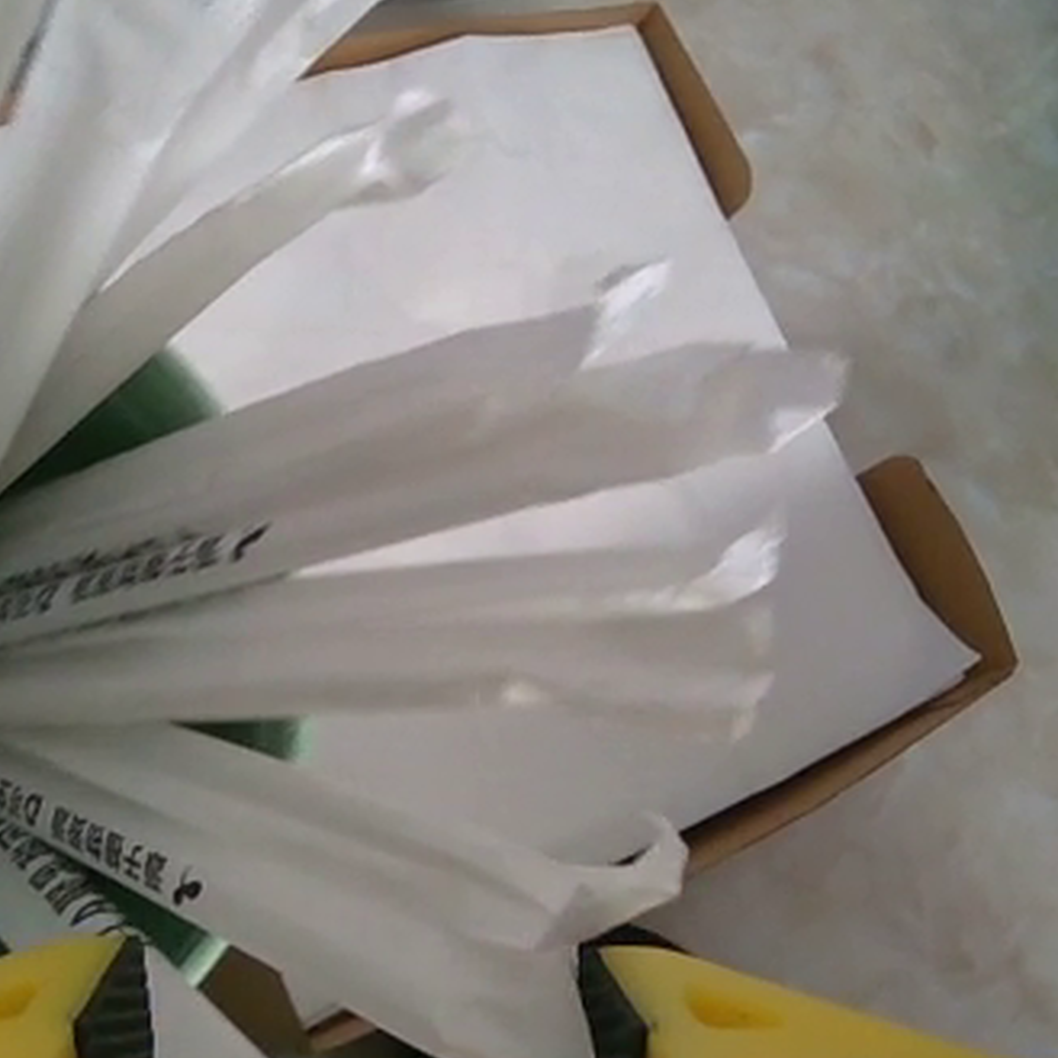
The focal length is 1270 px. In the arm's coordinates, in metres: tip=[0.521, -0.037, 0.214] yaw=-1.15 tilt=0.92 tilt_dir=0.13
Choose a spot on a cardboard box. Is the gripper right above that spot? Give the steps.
Cardboard box: pixel (924, 532)
Spot straight below the gripper: (264, 1023)
Gap right in the image: about 0.209 m
Gap up in the image: about 0.130 m
Image right, in the arm's axes = (cos(yaw), sin(yaw)) = (cos(-1.15), sin(-1.15)) = (0.408, -0.913)
Image up, in the arm's axes = (-sin(yaw), cos(yaw)) = (0.913, 0.408)
Move = gap right * image right + gap up * image up = 0.209 * (0.408, -0.913) + 0.130 * (0.913, 0.408) = (0.204, -0.138) m
Target = tip + move = (0.521, -0.037) + (0.204, -0.138) = (0.725, -0.175) m
Distance to move = sqrt(0.204^2 + (-0.138)^2) = 0.246 m
Lined up (within 0.02 m)? 0.246 >= 0.02, so no
